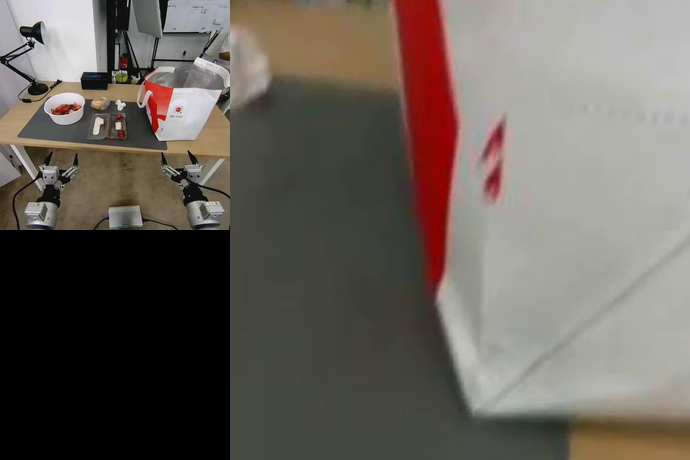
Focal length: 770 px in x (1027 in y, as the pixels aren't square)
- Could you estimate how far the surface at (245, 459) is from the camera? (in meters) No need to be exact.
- 0.28m
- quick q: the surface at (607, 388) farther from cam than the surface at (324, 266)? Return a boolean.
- false
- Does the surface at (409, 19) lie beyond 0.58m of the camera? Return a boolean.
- false
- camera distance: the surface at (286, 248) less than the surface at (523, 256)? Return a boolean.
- false
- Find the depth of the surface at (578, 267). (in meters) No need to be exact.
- 0.28m
